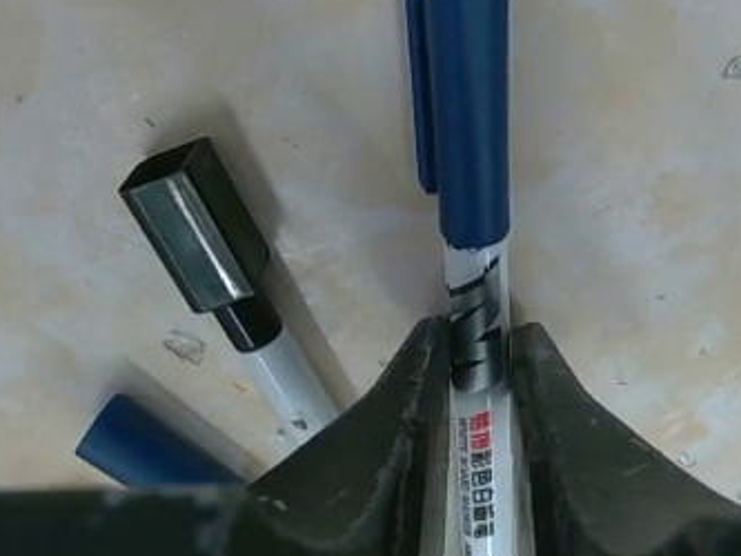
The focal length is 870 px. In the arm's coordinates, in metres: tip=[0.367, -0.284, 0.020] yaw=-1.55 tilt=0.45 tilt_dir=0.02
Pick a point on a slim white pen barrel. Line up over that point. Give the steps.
Slim white pen barrel: at (479, 323)
Where the gripper would land: (484, 346)
Offset right in the picture ≈ -0.001 m
Offset up in the picture ≈ 0.008 m
Picture right, in the arm's axes = (cos(yaw), sin(yaw)) = (cos(-1.55), sin(-1.55)) = (0.021, -1.000)
Picture up, in the arm's axes = (-sin(yaw), cos(yaw)) = (1.000, 0.021)
Move = offset right · picture right + offset up · picture up = -0.001 · (0.021, -1.000) + 0.008 · (1.000, 0.021) = (0.008, 0.001) m
Target = tip + move = (0.367, -0.284) + (0.008, 0.001) = (0.375, -0.283) m
Length of the move = √(0.008² + 0.001²) = 0.008 m
Lined up before moving (within 0.02 m)? 0.008 < 0.02, so yes
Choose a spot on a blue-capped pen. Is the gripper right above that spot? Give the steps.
Blue-capped pen: at (455, 10)
Where the gripper would land: (484, 346)
Offset right in the picture ≈ -0.004 m
Offset up in the picture ≈ 0.059 m
Picture right, in the arm's axes = (cos(yaw), sin(yaw)) = (cos(-1.55), sin(-1.55)) = (0.021, -1.000)
Picture up, in the arm's axes = (-sin(yaw), cos(yaw)) = (1.000, 0.021)
Move = offset right · picture right + offset up · picture up = -0.004 · (0.021, -1.000) + 0.059 · (1.000, 0.021) = (0.059, 0.005) m
Target = tip + move = (0.367, -0.284) + (0.059, 0.005) = (0.426, -0.279) m
Length of the move = √(0.059² + 0.005²) = 0.059 m
Lined up (within 0.02 m)? 0.059 ≥ 0.02, so no
